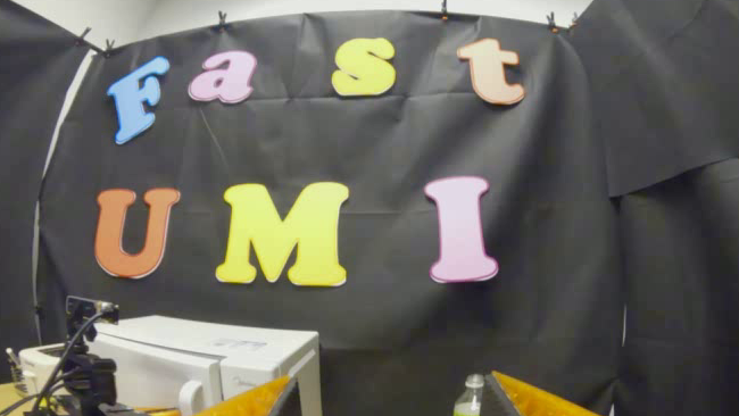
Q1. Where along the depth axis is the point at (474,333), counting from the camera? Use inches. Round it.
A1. Roughly 33 inches.

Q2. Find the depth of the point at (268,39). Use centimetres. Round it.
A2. Somewhere near 109 centimetres.

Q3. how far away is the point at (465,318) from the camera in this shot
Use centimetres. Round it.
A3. It's 85 centimetres away.

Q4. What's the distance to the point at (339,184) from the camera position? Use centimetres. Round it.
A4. 100 centimetres or so.

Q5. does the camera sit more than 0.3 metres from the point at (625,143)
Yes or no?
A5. yes

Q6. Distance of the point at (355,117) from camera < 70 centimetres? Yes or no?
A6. no

